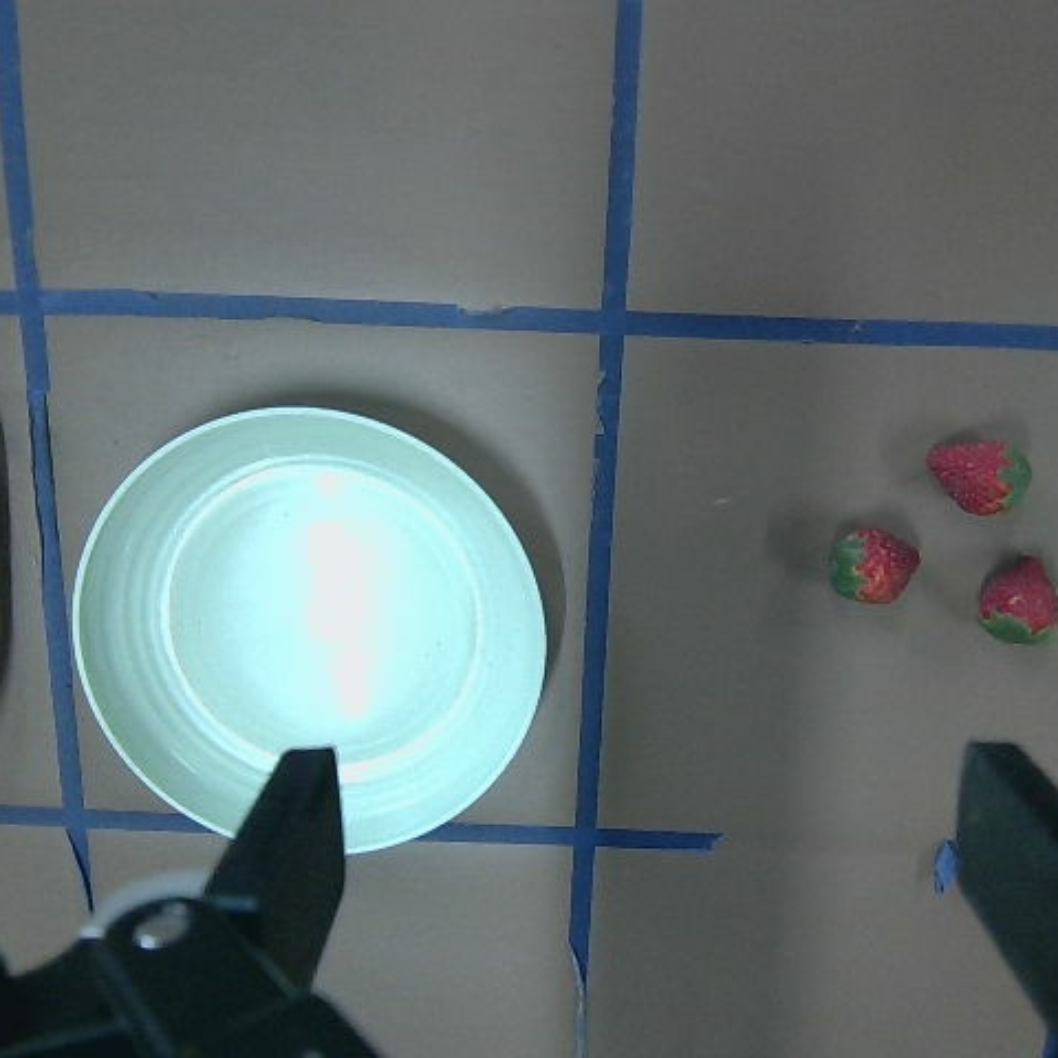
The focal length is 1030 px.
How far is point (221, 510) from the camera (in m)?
0.433
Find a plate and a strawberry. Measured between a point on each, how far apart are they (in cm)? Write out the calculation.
Plate: pixel (298, 578), depth ≈ 44.3 cm
Strawberry: pixel (871, 563), depth ≈ 41.9 cm
Difference in the image plane ≈ 23.9 cm
Depth difference = 44.3 - 41.9 = 2.4 cm
Straight-line distance = √(difference in the image plane² + depth difference²) = √(23.9² + 2.4²) = 24.0 cm
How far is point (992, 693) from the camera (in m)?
0.464
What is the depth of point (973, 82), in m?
0.396
